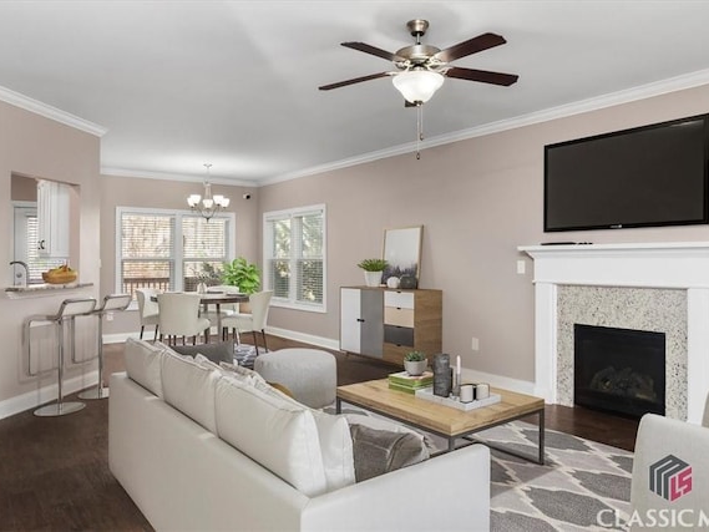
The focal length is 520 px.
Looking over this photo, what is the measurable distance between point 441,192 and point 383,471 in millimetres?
4468

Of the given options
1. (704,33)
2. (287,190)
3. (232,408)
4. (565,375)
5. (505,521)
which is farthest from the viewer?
(287,190)

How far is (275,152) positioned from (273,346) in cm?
272

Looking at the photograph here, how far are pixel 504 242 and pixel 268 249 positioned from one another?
4.70 m

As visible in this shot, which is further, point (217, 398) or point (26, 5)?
point (26, 5)

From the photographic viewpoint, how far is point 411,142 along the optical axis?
6030 mm

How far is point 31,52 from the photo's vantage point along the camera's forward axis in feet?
11.2

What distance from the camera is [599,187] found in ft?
14.4

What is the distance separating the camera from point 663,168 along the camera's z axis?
4.01m

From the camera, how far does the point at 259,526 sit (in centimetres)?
150

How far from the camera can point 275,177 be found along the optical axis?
8.46 m

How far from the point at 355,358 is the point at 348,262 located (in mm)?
1347

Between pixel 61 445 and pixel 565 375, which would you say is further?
pixel 565 375

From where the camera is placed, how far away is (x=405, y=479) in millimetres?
1552

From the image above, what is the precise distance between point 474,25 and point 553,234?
233 cm

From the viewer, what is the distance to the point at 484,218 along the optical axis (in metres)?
5.33

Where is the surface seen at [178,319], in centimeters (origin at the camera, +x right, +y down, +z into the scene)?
(-199, 61, 590)

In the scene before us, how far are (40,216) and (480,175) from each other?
4.39m

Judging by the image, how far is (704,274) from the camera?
372 centimetres

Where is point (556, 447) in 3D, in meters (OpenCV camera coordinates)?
(1.36, 1.22, 3.51)

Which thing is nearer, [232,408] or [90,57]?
[232,408]

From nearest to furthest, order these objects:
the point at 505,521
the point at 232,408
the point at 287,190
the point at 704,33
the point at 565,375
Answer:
the point at 232,408, the point at 505,521, the point at 704,33, the point at 565,375, the point at 287,190

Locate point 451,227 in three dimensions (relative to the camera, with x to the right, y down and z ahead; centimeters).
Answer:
(106, -42, 568)
